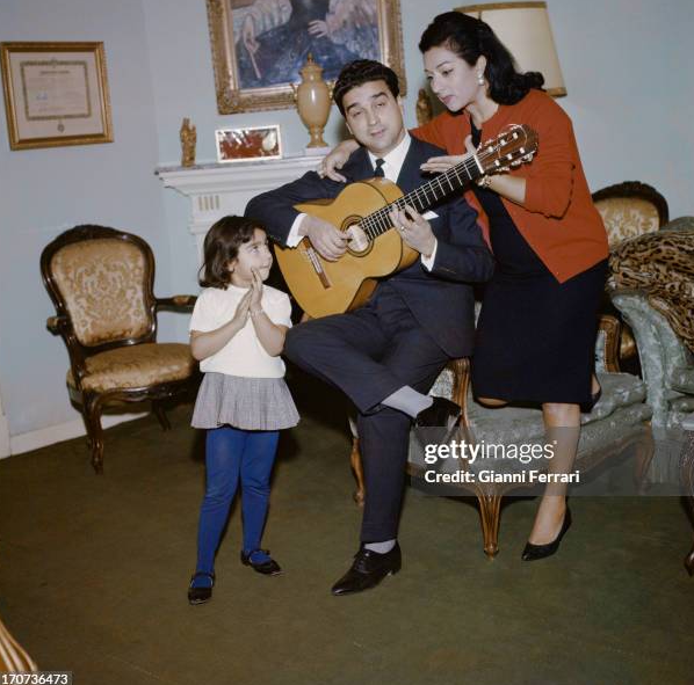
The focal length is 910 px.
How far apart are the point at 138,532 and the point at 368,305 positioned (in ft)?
4.01

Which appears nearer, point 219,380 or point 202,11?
point 219,380

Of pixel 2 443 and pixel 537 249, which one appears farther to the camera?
pixel 2 443

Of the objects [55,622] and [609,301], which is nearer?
[55,622]

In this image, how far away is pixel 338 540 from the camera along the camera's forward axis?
3.18m

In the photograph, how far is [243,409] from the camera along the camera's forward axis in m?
2.67

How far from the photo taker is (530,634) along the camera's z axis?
250 cm

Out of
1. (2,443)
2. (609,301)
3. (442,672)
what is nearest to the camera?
(442,672)

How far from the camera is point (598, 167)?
15.2 feet

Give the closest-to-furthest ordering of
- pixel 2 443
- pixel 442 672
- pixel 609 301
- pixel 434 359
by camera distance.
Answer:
pixel 442 672
pixel 434 359
pixel 609 301
pixel 2 443

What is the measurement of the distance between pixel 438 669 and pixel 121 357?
7.65 feet

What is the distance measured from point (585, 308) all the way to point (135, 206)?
275 centimetres

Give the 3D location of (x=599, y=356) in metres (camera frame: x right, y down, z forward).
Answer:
(0.97, 0.05, 3.49)

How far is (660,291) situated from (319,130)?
2078 mm

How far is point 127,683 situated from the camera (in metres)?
2.39

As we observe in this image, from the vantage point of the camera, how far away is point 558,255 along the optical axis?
270 centimetres

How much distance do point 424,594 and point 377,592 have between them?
0.47ft

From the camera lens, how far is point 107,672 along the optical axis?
245 centimetres

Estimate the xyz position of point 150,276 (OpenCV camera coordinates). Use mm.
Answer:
(-990, -333, 4559)

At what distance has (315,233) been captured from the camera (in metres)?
2.96

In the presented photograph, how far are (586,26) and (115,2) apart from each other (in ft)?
7.75

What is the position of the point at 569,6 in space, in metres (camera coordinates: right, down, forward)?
(1.10, -1.67, 4.50)

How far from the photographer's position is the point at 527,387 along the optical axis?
286 cm
